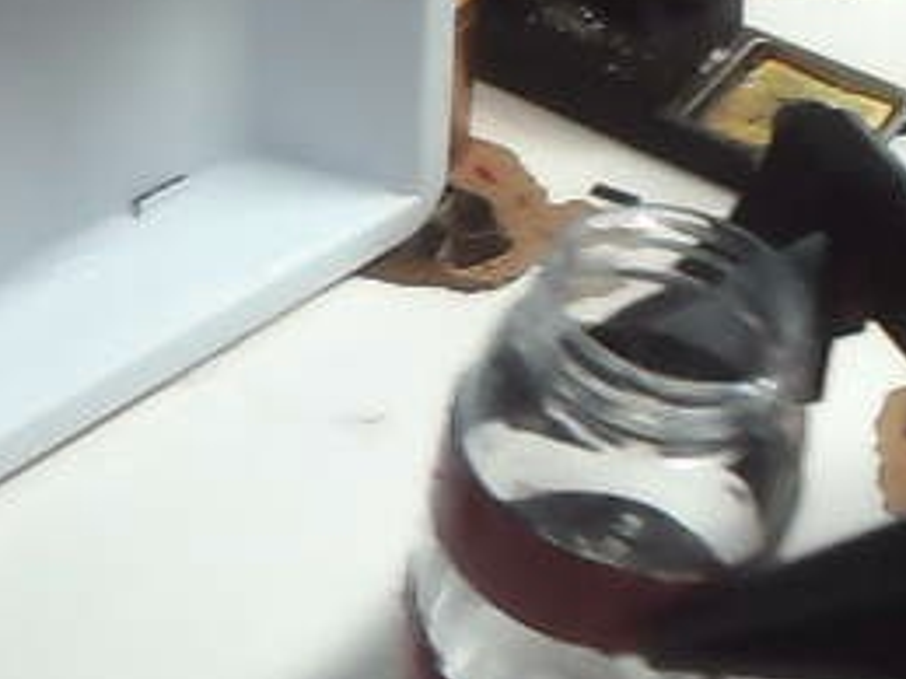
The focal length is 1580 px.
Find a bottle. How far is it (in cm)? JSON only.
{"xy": [617, 467], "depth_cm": 23.2}
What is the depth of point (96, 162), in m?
0.437
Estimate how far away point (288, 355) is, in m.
0.456
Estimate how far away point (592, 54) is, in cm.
54.5
